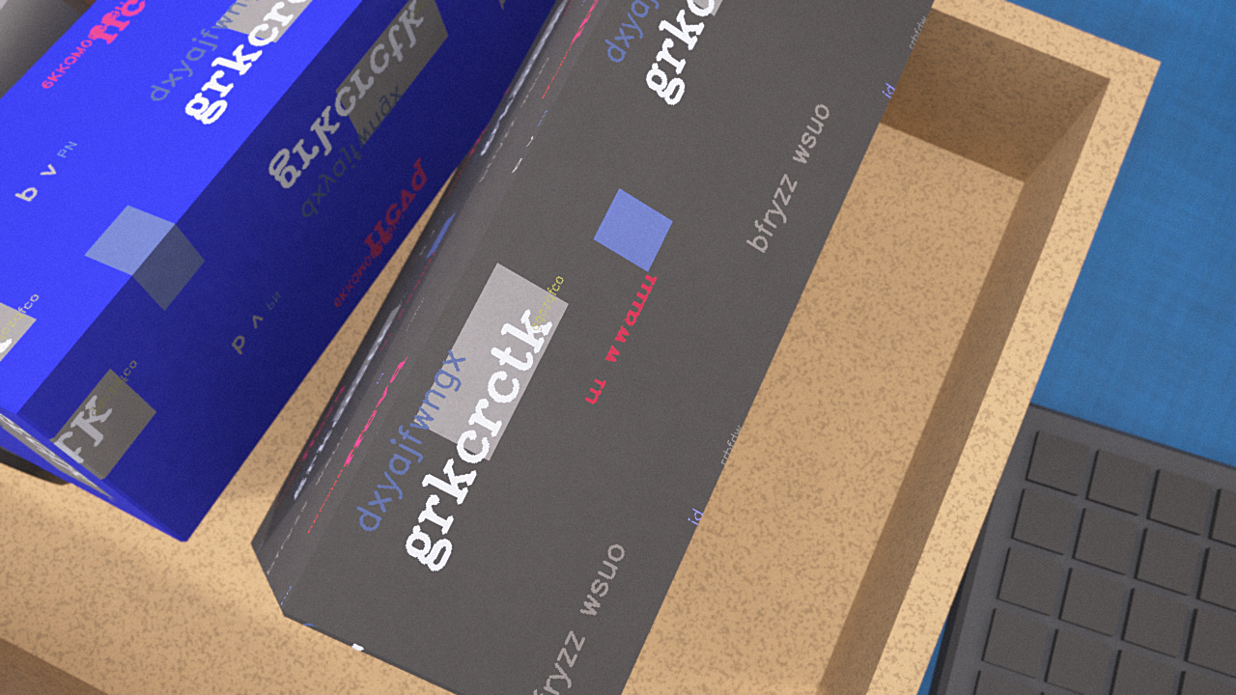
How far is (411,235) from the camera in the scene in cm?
38.3

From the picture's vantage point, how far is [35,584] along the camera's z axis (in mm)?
354

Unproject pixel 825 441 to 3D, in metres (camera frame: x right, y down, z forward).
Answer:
(0.067, 0.030, 0.363)

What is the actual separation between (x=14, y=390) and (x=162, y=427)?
3.9 centimetres

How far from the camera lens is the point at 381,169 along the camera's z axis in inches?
11.83

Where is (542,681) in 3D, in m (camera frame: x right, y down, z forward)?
(-0.014, 0.062, 0.209)

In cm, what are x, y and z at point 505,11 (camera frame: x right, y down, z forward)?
(-3.3, -9.8, 32.7)

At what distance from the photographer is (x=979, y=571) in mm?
343

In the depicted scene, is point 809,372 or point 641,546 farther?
point 809,372

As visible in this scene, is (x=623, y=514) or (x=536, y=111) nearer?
(x=623, y=514)

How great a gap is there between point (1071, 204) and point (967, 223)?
0.076m

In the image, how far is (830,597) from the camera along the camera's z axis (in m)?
0.350

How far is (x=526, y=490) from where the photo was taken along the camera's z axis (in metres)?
0.211

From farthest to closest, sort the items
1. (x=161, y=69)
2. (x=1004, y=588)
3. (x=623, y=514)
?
(x=1004, y=588), (x=161, y=69), (x=623, y=514)

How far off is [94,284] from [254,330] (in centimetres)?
4.6

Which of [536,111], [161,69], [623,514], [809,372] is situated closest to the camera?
[623,514]

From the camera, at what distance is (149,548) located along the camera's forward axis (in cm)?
35.6

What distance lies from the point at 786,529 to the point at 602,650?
0.504 feet

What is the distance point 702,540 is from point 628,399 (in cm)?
14.7

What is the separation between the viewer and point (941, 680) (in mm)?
336

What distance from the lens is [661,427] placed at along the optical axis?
0.725ft

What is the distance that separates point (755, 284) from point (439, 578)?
0.086 metres
